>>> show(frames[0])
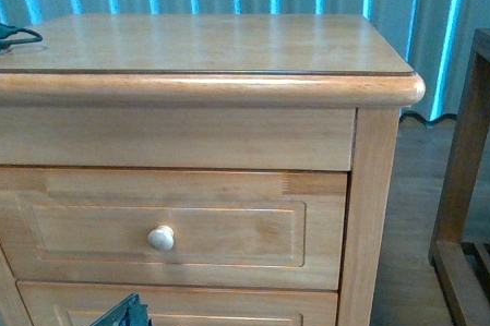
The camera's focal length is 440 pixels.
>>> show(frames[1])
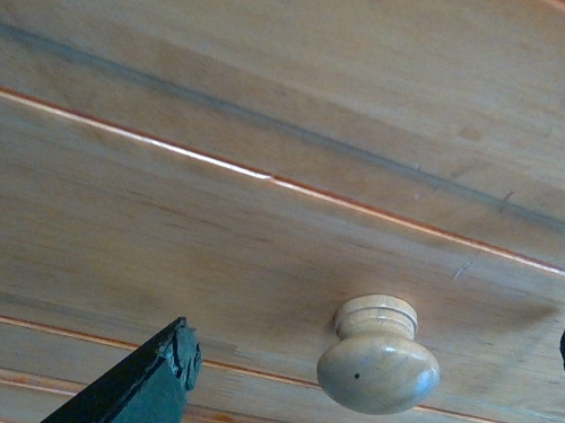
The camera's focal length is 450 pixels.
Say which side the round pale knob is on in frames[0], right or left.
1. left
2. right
1
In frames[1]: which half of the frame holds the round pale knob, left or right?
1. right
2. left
1
